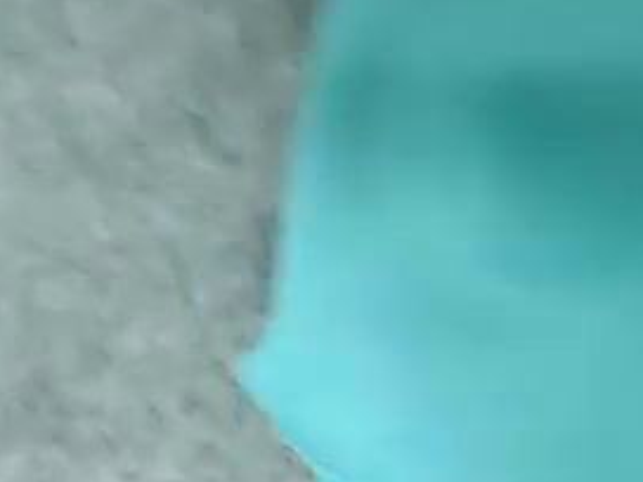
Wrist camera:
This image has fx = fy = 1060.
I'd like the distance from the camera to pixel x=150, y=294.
Around 217mm.
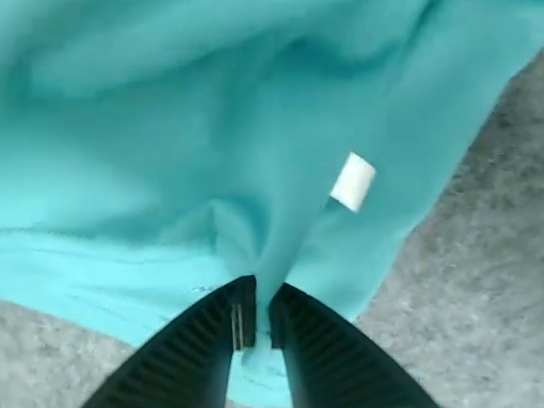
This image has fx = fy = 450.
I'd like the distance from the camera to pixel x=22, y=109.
Around 125mm.
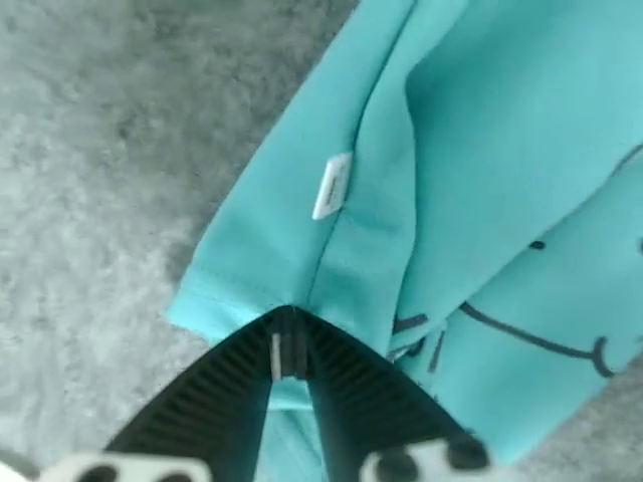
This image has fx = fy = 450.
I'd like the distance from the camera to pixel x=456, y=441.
Around 78mm.
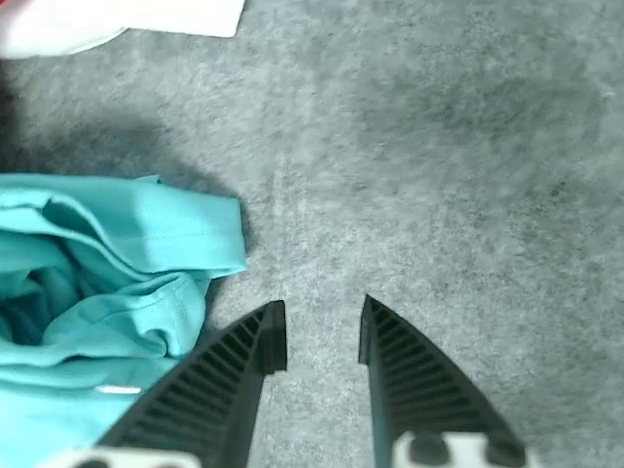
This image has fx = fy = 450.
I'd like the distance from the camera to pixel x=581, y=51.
Around 198mm.
